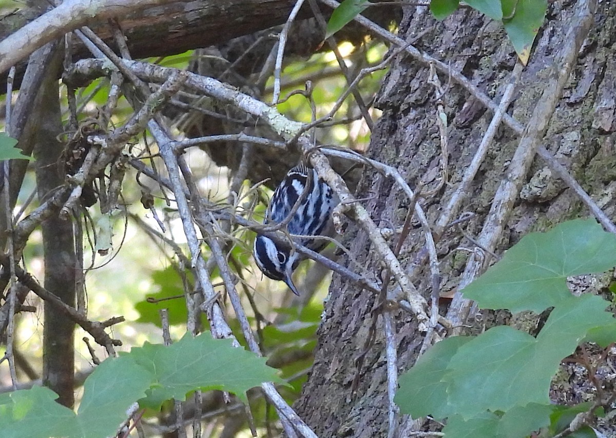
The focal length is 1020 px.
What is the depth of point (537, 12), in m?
0.787
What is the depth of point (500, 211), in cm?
78.3
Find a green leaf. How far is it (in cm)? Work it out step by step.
Position in the image: (200, 367)
Edges: (132, 359), (274, 369)
Apparent size = √((274 - 132)² + (369 - 359)²) = 142 px
Actual size ≈ 9.4 cm
Depth = focal length · actual size / apparent size = 1020 · 9.4 / 142 = 67.5 cm
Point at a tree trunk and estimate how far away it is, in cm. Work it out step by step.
Position in the image: (56, 241)
Edges: (56, 52), (63, 404)
Apparent size = √((63 - 56)² + (404 - 52)²) = 352 px
Actual size ≈ 36.6 cm
Depth = focal length · actual size / apparent size = 1020 · 36.6 / 352 = 106.1 cm
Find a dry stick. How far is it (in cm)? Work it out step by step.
Position in the image: (307, 148)
Edges: (90, 59), (425, 303)
Apparent size = √((425 - 90)² + (303 - 59)²) = 414 px
Actual size ≈ 31.7 cm
Depth = focal length · actual size / apparent size = 1020 · 31.7 / 414 = 78.1 cm
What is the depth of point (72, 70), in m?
0.996
